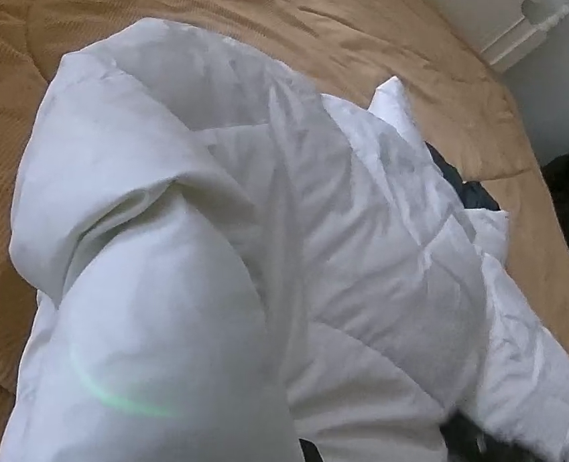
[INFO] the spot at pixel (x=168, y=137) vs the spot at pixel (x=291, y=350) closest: The spot at pixel (x=168, y=137).
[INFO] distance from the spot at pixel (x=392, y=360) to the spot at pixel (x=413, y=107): 45.8cm.
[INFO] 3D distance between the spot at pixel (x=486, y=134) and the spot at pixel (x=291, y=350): 86.0cm.
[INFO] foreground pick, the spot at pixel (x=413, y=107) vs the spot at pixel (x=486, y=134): The spot at pixel (x=413, y=107).
